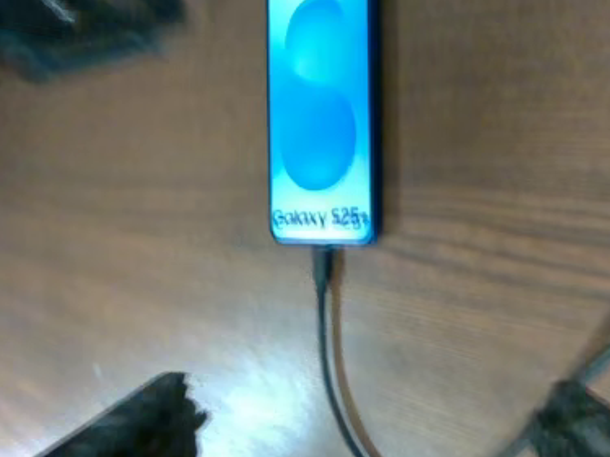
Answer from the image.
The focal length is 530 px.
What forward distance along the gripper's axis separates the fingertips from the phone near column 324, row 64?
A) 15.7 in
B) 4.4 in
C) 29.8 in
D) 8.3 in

D) 8.3 in

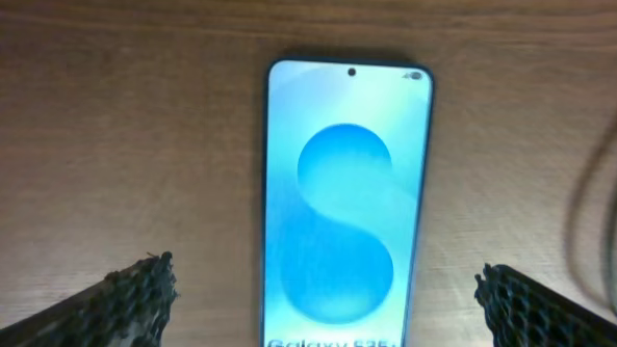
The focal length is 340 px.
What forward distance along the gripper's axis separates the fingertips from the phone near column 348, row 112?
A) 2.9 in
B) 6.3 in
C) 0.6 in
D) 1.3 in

A) 2.9 in

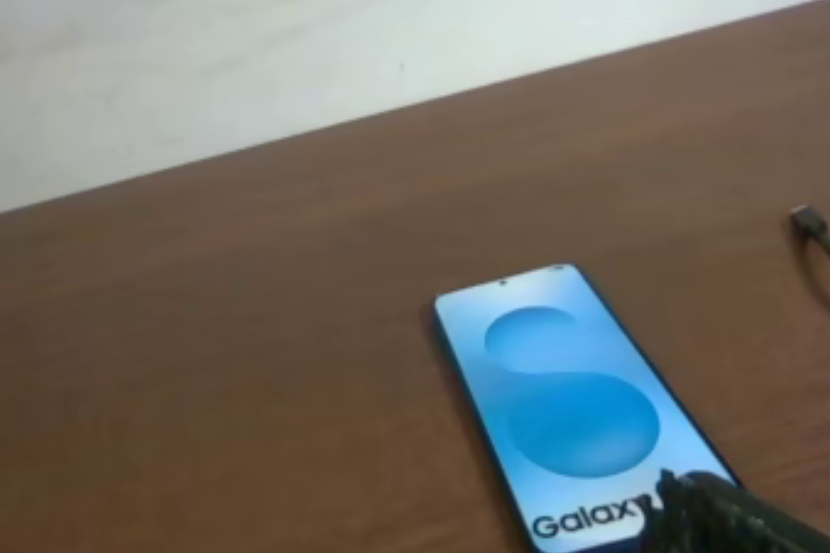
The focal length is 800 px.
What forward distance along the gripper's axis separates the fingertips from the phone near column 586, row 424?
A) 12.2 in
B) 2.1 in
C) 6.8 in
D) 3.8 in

C) 6.8 in

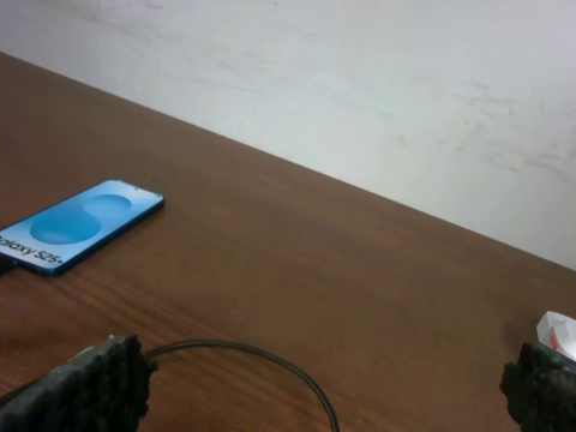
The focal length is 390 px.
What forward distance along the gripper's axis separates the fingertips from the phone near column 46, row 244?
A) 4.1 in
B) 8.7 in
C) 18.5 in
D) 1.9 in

B) 8.7 in

